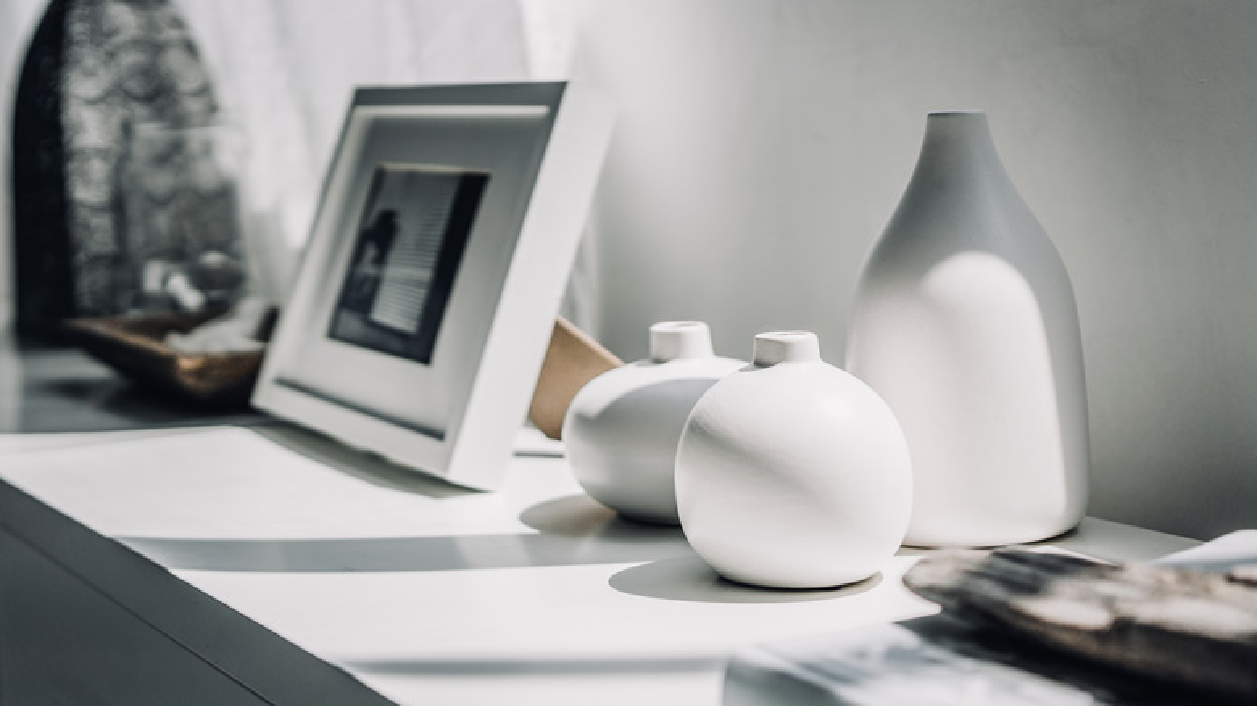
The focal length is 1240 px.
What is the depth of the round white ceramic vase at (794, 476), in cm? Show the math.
Edge pixels: (794, 331), (794, 589)
Real span ≈ 12.8 cm
Span in pixels = 589 - 331 = 258 px
Distance = focal length · real span / span in pixels = 1240 · 12.8 / 258 = 61.5 cm
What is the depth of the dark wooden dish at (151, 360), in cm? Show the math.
Edge pixels: (65, 320), (253, 387)
Real span ≈ 20.5 cm
Span in pixels = √((253 - 65)² + (387 - 320)²) = 200 px
Distance = focal length · real span / span in pixels = 1240 · 20.5 / 200 = 127.1 cm
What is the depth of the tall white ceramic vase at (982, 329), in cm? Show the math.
Edge pixels: (939, 110), (983, 545)
Real span ≈ 24.2 cm
Span in pixels = √((983 - 939)² + (545 - 110)²) = 437 px
Distance = focal length · real span / span in pixels = 1240 · 24.2 / 437 = 68.7 cm
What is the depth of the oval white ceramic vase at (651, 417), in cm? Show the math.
Edge pixels: (701, 321), (618, 514)
Real span ≈ 13.3 cm
Span in pixels = √((701 - 618)² + (514 - 321)²) = 210 px
Distance = focal length · real span / span in pixels = 1240 · 13.3 / 210 = 78.5 cm
